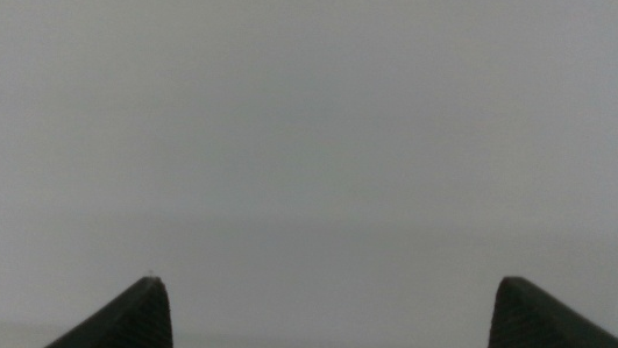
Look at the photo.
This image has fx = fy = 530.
How far back from the lens is pixel (503, 35) (centimetres)? Reply in plain English. -> The image puts pixel (503, 35) at a depth of 54.2 centimeters.
At what distance from the camera does pixel (13, 69) appear (centimetres)? Reply in plain English. -> The z-distance from the camera to pixel (13, 69) is 57.0 centimeters.
Distance between pixel (503, 35) and pixel (135, 111) please
Use centimetres. Reply in plain English. -> Pixel (503, 35) and pixel (135, 111) are 39.7 centimeters apart.
Please report the distance between the lens and pixel (496, 76). Use centimetres. Reply in plain English. -> The image puts pixel (496, 76) at a depth of 55.5 centimeters.
What's the camera depth reading for pixel (29, 139) (centimetres)? Reply in plain English. -> The depth of pixel (29, 139) is 59.4 centimeters.
For this image, determine the depth of pixel (285, 290). Use centimetres. Reply in plain English. -> The range from the camera to pixel (285, 290) is 65.1 centimeters.
Does pixel (135, 111) sit beyond the 70 centimeters mark from the camera? -> no
How far does the camera sit from pixel (617, 162) (centimetres)? Reply in plain English. -> The depth of pixel (617, 162) is 58.1 centimeters.
